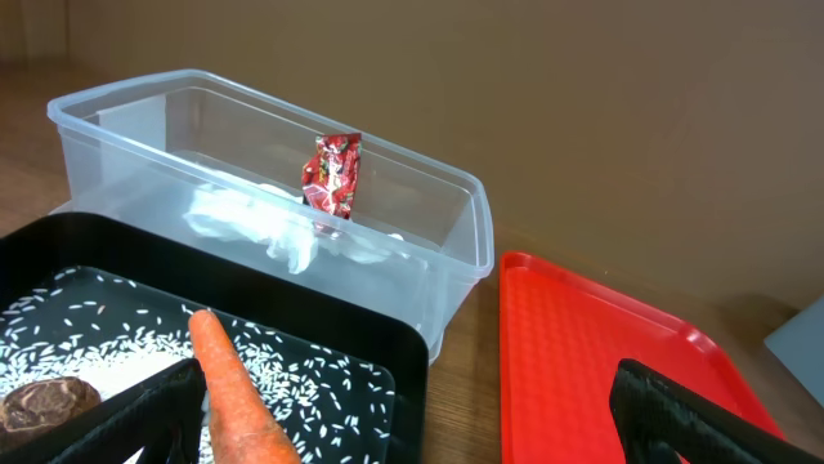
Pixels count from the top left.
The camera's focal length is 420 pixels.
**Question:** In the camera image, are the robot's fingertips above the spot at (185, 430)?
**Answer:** yes

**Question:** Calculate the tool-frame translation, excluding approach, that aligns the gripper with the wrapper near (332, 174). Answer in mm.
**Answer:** left: 78, down: 58

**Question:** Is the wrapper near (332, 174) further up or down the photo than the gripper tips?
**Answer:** up

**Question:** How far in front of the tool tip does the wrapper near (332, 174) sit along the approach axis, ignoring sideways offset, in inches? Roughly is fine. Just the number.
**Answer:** 13

